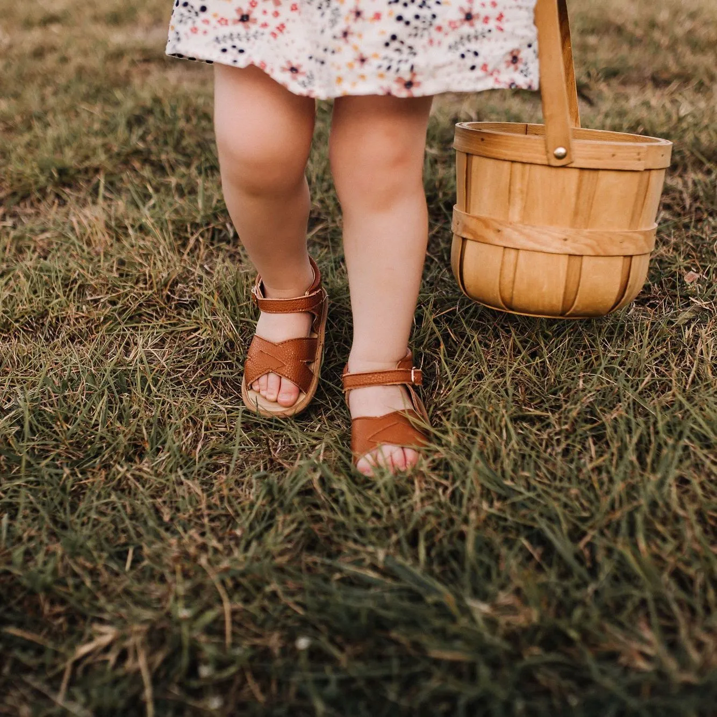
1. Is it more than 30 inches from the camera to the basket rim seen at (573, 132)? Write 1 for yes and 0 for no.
1
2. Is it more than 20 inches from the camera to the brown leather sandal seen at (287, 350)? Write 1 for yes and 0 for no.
1
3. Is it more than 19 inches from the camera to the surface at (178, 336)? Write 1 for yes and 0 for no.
1
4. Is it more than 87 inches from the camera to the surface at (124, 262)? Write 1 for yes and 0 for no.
0
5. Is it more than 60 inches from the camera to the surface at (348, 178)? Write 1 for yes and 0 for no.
0
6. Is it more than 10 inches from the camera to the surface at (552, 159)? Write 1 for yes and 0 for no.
1
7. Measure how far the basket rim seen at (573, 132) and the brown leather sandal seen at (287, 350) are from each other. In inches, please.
12.3
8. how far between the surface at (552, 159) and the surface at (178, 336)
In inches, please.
15.5
